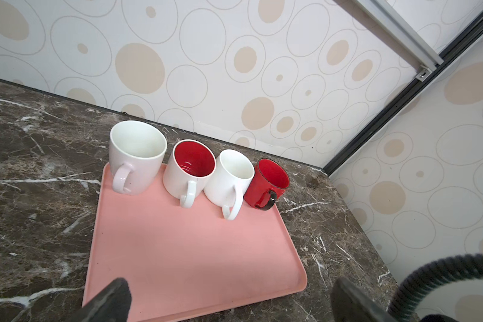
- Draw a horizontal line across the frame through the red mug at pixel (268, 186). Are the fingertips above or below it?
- Below.
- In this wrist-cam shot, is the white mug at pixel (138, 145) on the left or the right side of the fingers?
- Left.
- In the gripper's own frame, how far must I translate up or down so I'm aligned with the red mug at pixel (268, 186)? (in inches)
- Down: 4.8 in.
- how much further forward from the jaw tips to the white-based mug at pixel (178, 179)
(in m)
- 0.254 m.
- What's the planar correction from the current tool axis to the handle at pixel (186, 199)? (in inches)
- Left: 2.7 in, down: 3.9 in.
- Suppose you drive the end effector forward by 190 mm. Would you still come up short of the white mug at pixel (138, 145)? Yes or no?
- Yes.
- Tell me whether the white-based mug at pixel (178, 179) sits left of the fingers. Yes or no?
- Yes.
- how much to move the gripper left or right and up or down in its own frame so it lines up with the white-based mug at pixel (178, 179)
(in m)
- Left: 0.085 m, down: 0.075 m.
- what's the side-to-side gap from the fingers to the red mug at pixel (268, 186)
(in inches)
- Right: 3.5 in.
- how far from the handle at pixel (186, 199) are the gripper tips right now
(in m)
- 0.260 m.
